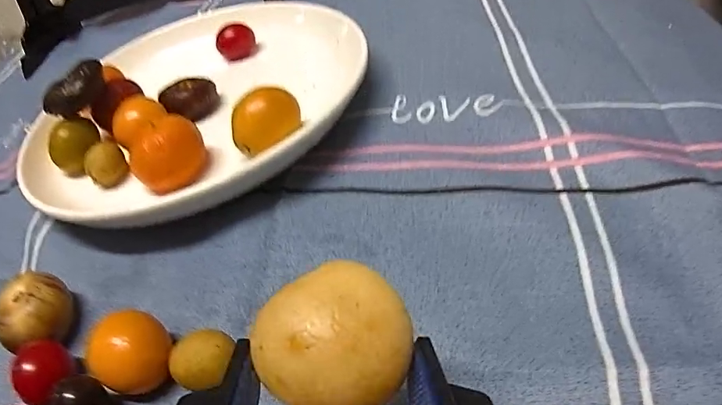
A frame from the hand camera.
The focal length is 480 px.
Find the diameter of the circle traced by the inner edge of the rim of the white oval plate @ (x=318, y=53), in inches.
9.5

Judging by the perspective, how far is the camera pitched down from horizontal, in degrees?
45

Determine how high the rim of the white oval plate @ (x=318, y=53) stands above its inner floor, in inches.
1.2

